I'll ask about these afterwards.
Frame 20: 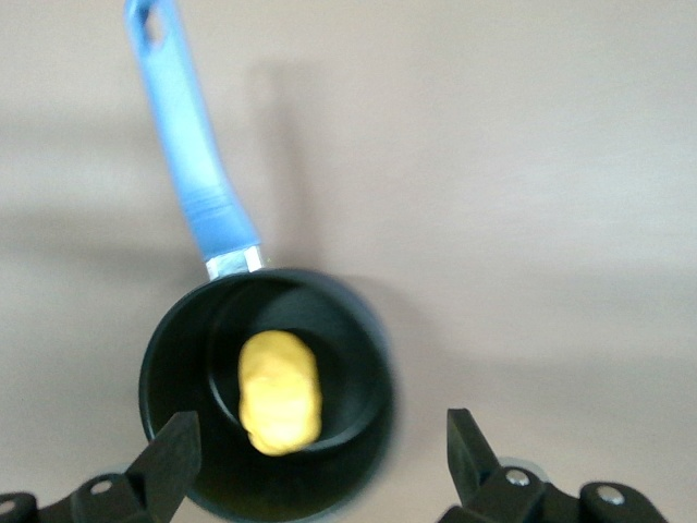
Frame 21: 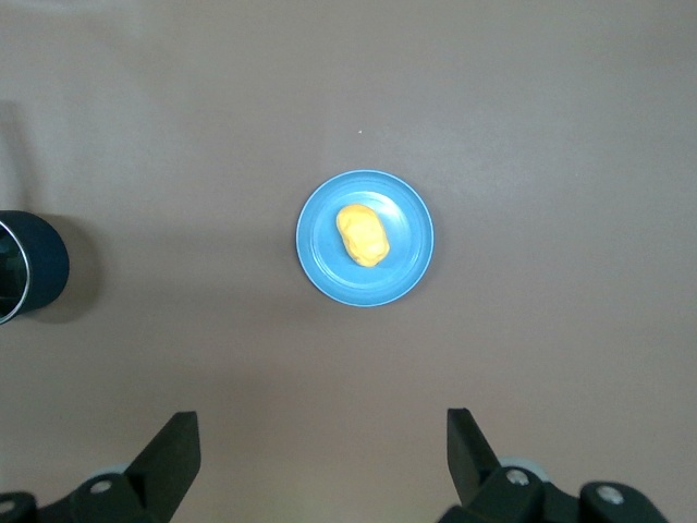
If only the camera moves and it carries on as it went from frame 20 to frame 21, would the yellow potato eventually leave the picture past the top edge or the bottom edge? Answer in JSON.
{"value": "the top edge"}

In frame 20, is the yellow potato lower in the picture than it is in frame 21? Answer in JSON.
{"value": "yes"}

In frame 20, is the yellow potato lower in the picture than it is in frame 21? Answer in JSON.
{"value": "yes"}

